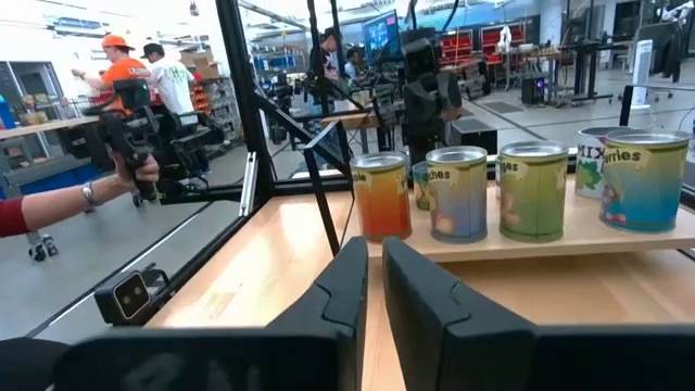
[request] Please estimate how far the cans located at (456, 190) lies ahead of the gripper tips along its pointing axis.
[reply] 27.0 centimetres
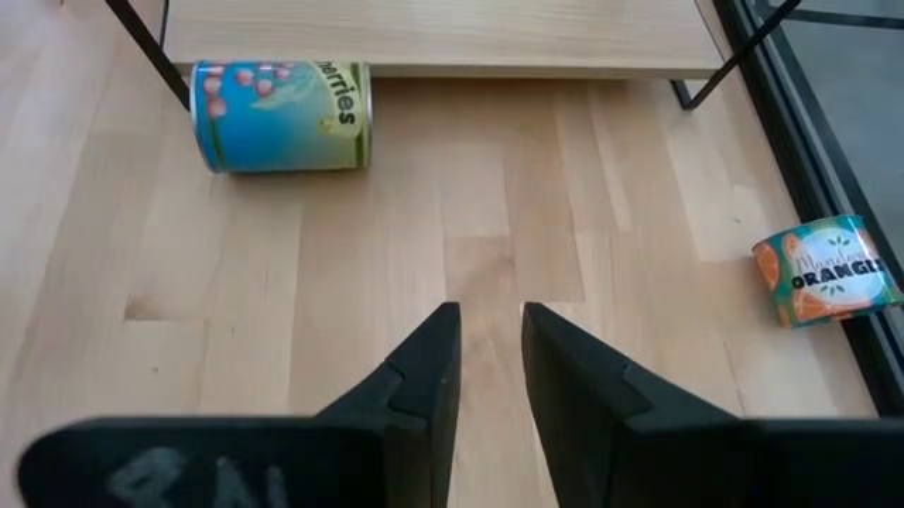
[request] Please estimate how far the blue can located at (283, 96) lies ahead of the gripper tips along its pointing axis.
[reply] 18.0 centimetres
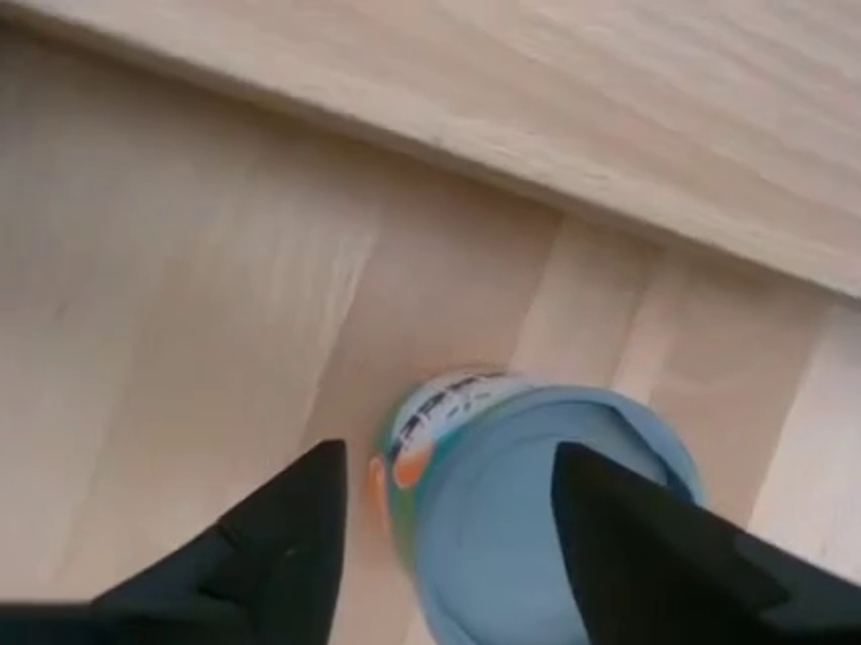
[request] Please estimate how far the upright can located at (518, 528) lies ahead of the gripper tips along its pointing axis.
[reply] 2.1 centimetres
